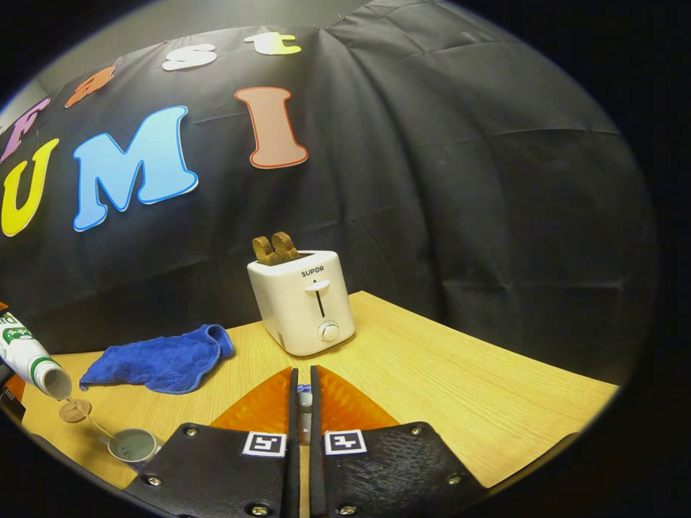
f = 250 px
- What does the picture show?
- A gripper's view of a wooden table with household items on it, in front of a black cloth backdrop with colorful letters.
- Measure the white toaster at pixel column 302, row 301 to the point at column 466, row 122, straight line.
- ~51.4cm.
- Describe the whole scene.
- A black gripper with orange parts and square markers reaches over a light wooden table. On the table are a white appliance with bread in its slots, a blue cloth and a small cup, with a white bottle tilted at the left. Colorful letters hang on a black cloth behind it.
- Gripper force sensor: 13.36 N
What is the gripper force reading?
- The gripper force reading is 13.36 N.
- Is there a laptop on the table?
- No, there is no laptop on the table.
